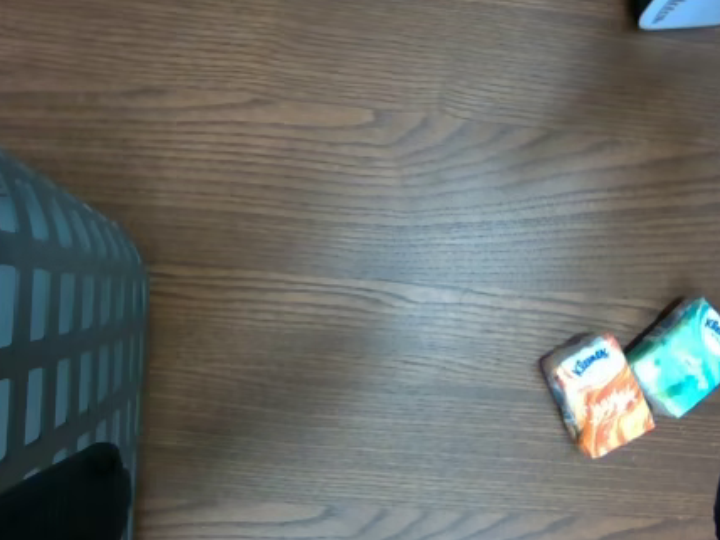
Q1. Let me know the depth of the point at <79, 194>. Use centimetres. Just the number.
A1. 39.1

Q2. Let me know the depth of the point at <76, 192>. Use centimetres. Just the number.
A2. 39.1

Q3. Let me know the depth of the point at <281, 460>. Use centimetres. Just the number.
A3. 38.8

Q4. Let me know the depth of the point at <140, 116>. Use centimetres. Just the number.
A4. 39.4

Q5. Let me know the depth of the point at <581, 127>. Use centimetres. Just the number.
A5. 40.1

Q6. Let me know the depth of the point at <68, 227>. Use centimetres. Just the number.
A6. 23.4

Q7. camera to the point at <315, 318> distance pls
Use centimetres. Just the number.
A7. 39.2

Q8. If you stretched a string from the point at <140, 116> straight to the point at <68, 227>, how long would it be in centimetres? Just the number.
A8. 18.6

